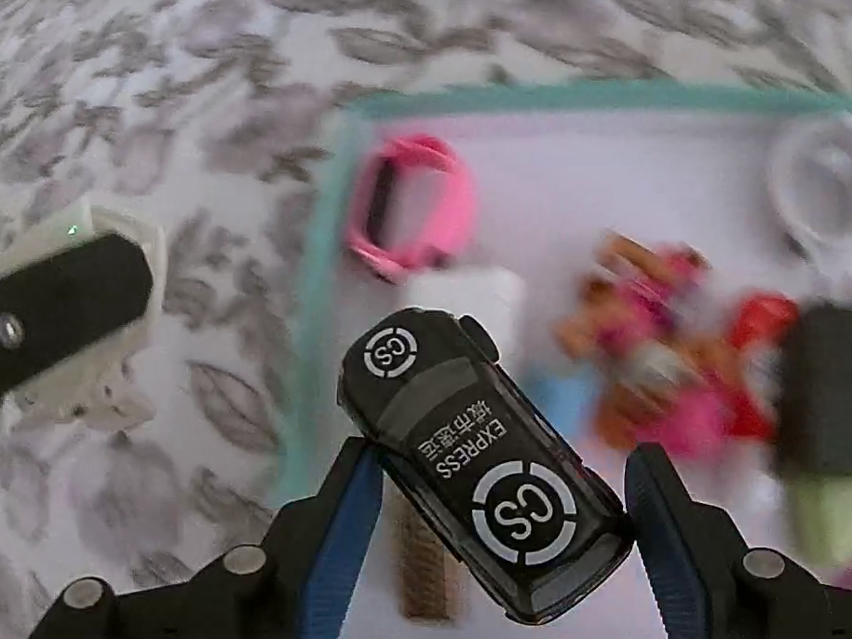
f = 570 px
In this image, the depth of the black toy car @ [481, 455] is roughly 10 centimetres.
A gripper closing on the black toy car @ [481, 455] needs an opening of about 3 centimetres.
